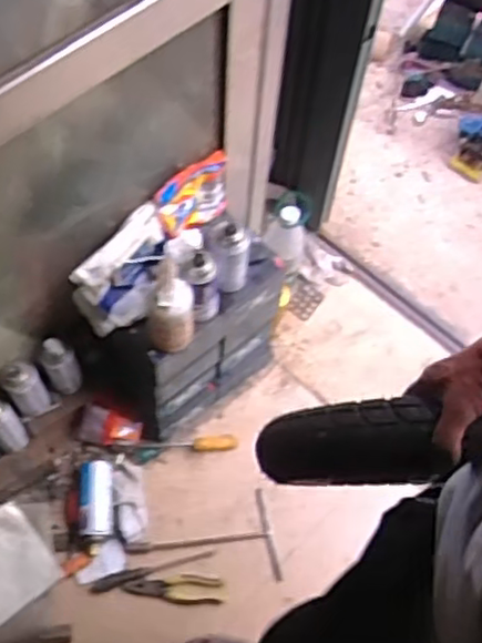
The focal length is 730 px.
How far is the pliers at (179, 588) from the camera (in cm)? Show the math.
Edge pixels: (121, 588), (224, 588)
Real span across the line of sight ~ 20.2 cm
Span in pixels = 224 - 121 = 103 px
Depth = focal length * real span / span in pixels = 730 * 20.2 / 103 = 143.2 cm
